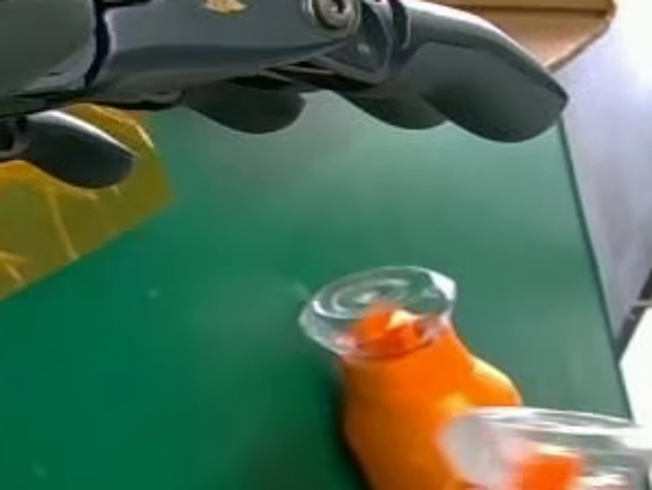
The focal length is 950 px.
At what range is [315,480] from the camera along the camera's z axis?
0.346m

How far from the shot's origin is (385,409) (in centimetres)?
34.7

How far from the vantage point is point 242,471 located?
31.4 centimetres

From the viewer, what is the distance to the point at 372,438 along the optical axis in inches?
13.81

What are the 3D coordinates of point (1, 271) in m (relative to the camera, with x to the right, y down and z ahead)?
(-0.087, 0.007, 0.246)

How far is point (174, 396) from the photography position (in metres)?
0.293

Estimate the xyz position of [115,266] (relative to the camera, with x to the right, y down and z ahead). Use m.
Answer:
(-0.064, 0.007, 0.281)

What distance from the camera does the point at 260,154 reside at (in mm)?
350

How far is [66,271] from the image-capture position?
0.872ft

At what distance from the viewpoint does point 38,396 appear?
0.249 metres

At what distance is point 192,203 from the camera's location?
31.5 cm
